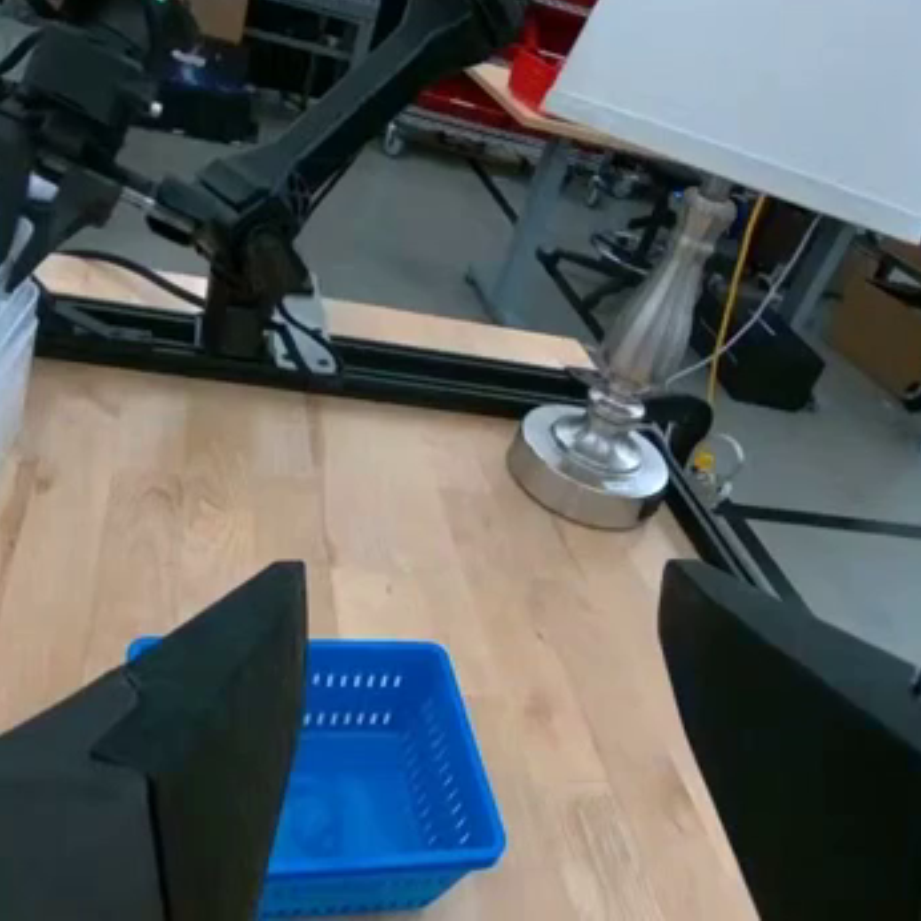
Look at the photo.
**How far must I push the gripper forward so the fingertips line up with the blue basket at pixel column 387, row 823? Measure in cm.**
21.3 cm

**To get the tool pointing straight at the blue basket at pixel column 387, row 823, which way do I go and by how much? Measure in cm.**
Left 1.7 cm and down 24.5 cm

